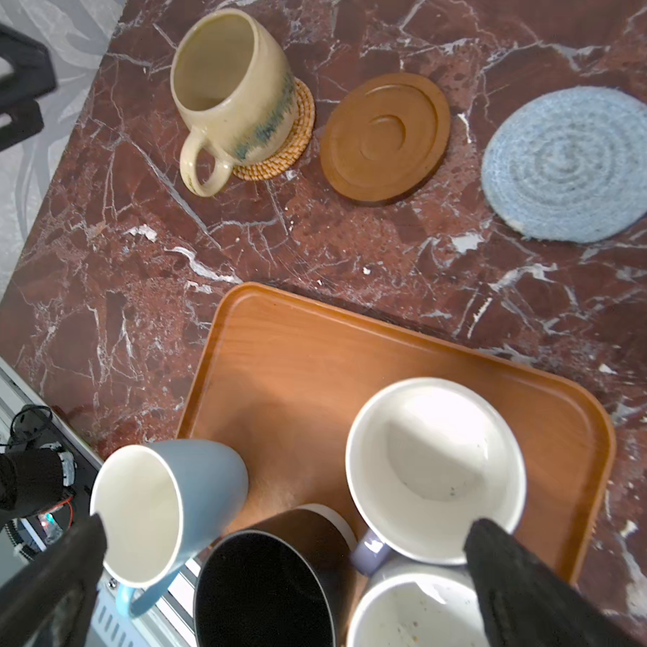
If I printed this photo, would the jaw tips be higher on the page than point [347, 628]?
Yes.

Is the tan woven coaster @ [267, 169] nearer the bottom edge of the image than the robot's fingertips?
No.

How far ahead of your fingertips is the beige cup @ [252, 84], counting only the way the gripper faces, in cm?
26.7

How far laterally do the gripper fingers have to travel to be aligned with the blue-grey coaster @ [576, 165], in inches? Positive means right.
8.2

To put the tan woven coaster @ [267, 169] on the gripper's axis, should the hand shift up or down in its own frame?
up

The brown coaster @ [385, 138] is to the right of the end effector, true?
Yes.

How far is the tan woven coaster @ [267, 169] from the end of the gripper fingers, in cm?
33.4

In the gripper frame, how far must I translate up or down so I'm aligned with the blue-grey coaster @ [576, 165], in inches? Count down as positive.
-2.6

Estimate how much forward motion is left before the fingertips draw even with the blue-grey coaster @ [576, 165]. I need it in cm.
21.0

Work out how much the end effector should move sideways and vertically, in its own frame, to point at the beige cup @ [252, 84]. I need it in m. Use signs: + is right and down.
[-0.017, -0.117]

